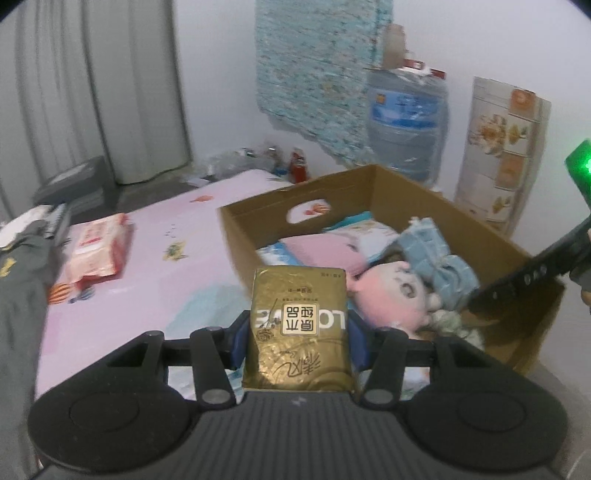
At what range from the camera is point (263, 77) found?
1.668 metres

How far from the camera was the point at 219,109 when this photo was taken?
1824 mm

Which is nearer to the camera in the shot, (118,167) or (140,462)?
(140,462)

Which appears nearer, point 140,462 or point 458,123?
point 140,462

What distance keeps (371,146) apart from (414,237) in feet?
1.826

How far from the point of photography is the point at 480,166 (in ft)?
1.913

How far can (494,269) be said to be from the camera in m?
0.304

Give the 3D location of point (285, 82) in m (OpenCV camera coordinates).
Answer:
(-0.087, -1.065, 1.492)

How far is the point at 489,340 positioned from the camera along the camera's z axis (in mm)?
288

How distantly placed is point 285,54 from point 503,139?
1419 mm

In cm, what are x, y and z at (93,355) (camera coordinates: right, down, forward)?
(-29.7, 15.0, 29.4)

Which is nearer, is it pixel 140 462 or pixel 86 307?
pixel 140 462

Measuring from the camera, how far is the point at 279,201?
1.328 ft

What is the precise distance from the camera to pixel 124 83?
4.966ft

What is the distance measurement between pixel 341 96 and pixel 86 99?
1.950 metres

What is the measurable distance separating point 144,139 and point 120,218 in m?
1.819

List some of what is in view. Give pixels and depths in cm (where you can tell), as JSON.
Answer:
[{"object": "pink bed sheet", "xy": [177, 229], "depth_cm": 53.9}, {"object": "water jug", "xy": [406, 122]}, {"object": "doll", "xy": [388, 291], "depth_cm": 28.4}, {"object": "gold tissue pack", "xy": [298, 328], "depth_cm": 12.3}, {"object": "grey garment", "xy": [18, 295]}, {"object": "cardboard box", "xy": [236, 236], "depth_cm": 31.9}]

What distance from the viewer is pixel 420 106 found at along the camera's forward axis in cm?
66.0
